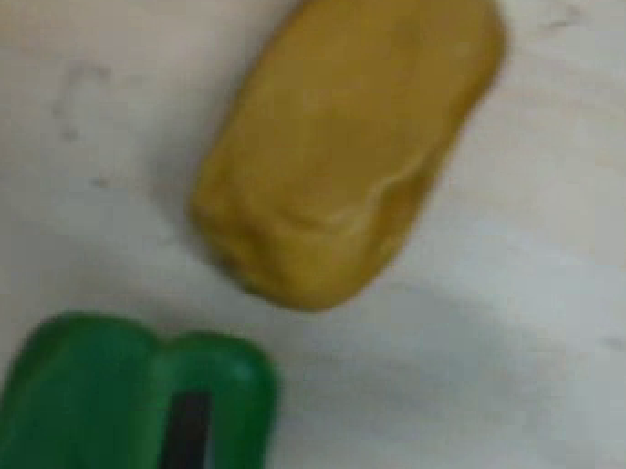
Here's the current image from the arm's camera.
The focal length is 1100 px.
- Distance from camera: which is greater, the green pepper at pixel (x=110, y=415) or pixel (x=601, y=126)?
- pixel (x=601, y=126)
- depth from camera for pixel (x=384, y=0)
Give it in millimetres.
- 261 millimetres
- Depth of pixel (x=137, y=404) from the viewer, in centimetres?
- 23.6 centimetres
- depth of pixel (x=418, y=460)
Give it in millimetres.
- 290 millimetres
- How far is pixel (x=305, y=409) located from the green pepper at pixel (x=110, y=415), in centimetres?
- 7.2 centimetres
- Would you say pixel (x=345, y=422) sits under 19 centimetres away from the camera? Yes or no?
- no
